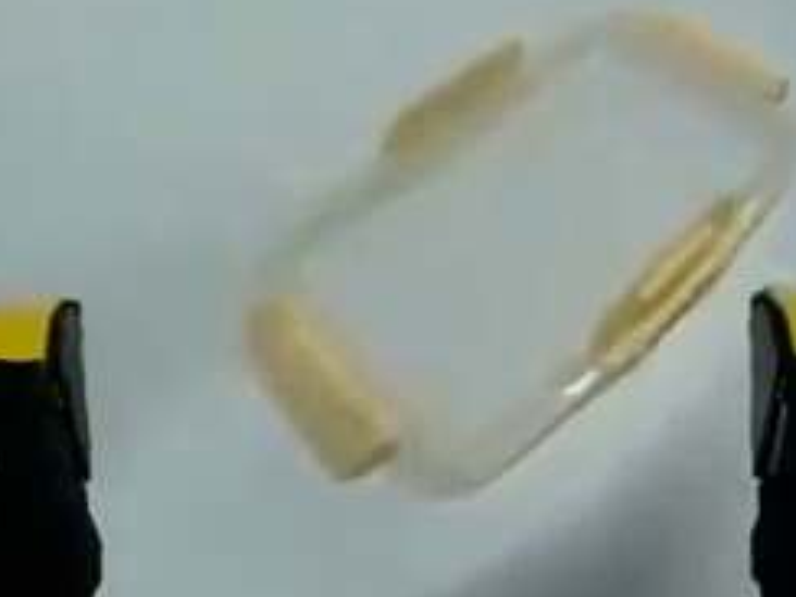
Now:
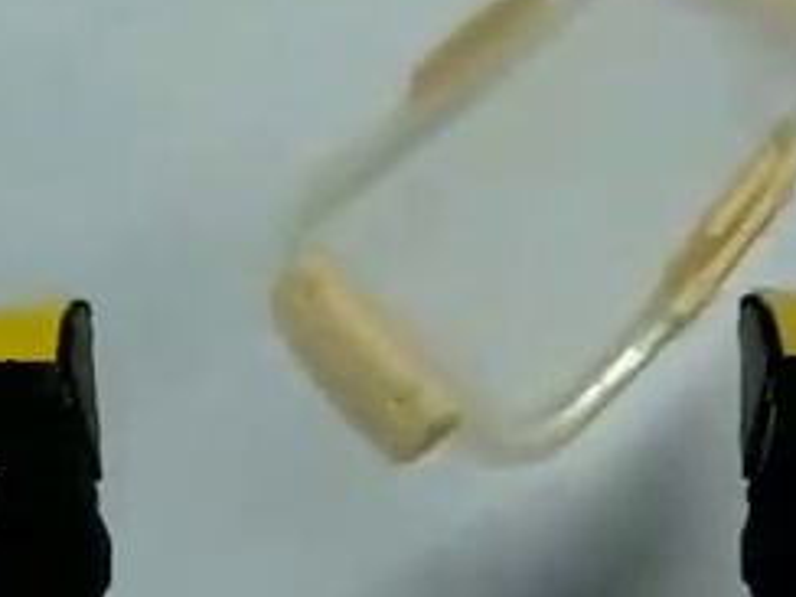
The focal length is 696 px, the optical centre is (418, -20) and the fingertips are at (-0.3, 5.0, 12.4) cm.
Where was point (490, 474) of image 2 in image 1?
[426, 498]
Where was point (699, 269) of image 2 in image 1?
[631, 328]
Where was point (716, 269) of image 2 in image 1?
[648, 329]
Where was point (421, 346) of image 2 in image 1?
[375, 377]
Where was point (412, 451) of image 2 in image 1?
[354, 472]
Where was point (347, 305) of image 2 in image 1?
[310, 337]
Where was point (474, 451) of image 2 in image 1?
[413, 478]
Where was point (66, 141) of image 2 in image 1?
[69, 160]
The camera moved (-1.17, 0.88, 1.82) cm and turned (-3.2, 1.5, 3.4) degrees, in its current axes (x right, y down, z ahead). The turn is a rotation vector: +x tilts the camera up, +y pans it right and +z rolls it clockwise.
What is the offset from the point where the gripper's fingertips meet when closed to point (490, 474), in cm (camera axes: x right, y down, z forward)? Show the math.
Match in image 1: (426, 498)
Lens distortion: too large to triangulate
Depth ≈ 14.2 cm
Right of the camera ≈ 1.8 cm
Down from the camera ≈ 12.5 cm
From the fingertips = (right, down, depth) - fingertips = (1.8, 12.5, 14.2) - (-0.3, 5.0, 12.4) = (2.1, 7.5, 1.8) cm
Between the fingers? no
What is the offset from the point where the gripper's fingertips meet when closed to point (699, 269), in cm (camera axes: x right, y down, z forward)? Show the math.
Match in image 1: (631, 328)
Lens distortion: noticeable, but triangulation still works here
Corrected for the turn = (631, 328) rotated by (3.2, -1.5, -3.4) degrees = (625, 266)
Shift in x = 625 - 699 = -74 px
Pixels from centre = 625 - 418 = 207 px
Depth = (focal length × move right - pixels from centre × move ahead) / shift = (696 × (-1.17) - 207 × 1.82) / (-74) = (-814.32 - 376.74) / (-74) = -1191.06 / (-74) = 16.1 cm
Right of the camera ≈ 7.4 cm
Down from the camera ≈ 7.6 cm
From the fingertips = (right, down, depth) - fingertips = (7.4, 7.6, 16.1) - (-0.3, 5.0, 12.4) = (7.7, 2.6, 3.7) cm
Between the fingers? no
